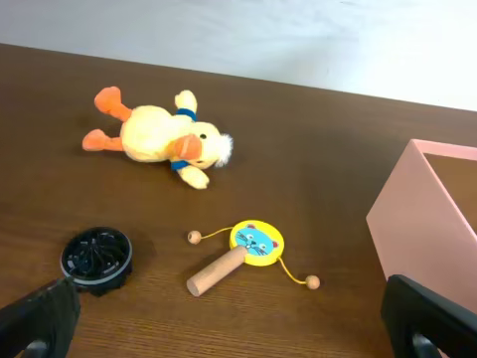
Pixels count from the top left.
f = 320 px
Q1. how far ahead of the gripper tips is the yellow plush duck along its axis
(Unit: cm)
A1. 25.1 cm

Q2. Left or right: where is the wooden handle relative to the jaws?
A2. Left

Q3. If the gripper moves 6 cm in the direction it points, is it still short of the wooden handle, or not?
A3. Yes

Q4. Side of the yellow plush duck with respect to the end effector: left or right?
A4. Left

